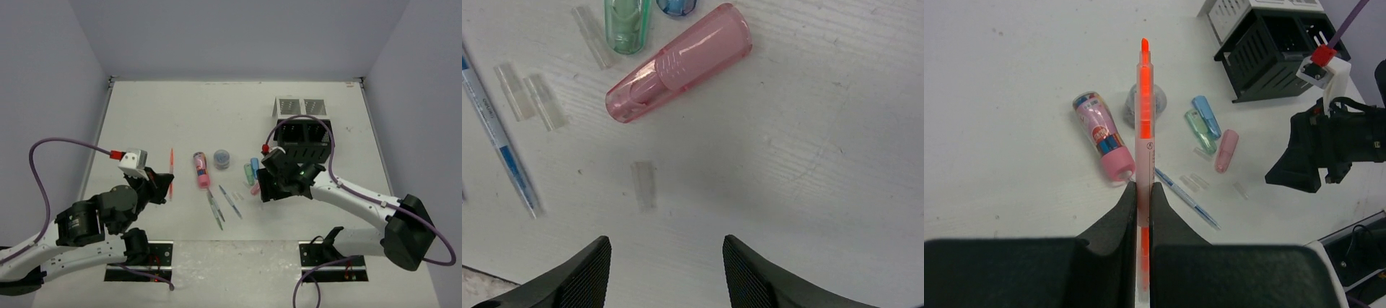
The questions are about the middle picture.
Query: In this image, which is closer: the pink marker at (680,62) or the blue pen at (480,101)?
Result: the pink marker
Query: Edge to edge, how wide is the pink marker at (680,62)?
Result: 1.0 inches
Query: How big is the pink marker at (680,62) along its longest side?
Result: 3.4 inches
